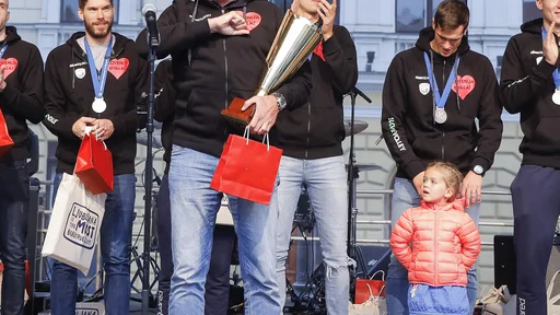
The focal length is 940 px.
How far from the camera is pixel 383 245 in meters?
9.40

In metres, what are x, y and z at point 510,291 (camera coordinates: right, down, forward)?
(1.20, 0.70, 5.06)

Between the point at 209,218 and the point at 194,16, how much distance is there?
2.46 feet

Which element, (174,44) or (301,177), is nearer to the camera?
(174,44)

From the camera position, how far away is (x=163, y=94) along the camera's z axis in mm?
4110

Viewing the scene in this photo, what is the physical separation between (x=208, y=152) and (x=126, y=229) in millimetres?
1177

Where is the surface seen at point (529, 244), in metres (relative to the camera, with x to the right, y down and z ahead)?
(1.11, 0.39, 4.29)

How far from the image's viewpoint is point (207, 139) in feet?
11.0

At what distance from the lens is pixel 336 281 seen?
4.38m

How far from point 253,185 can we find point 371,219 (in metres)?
6.49

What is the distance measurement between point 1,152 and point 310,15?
1.52m

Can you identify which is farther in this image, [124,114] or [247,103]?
[124,114]

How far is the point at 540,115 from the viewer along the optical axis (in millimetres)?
4352

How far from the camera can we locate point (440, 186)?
160 inches

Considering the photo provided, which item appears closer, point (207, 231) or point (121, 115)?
point (207, 231)

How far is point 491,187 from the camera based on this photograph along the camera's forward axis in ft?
31.3

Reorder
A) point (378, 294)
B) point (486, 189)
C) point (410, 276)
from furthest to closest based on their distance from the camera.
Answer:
1. point (486, 189)
2. point (378, 294)
3. point (410, 276)

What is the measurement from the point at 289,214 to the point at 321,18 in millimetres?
906

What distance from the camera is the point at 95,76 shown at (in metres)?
4.41

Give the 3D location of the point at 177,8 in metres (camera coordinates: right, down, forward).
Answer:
(-0.39, -0.56, 3.54)

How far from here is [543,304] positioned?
4.32 m

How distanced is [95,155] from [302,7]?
1107 millimetres

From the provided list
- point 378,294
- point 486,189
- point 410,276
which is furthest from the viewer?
point 486,189
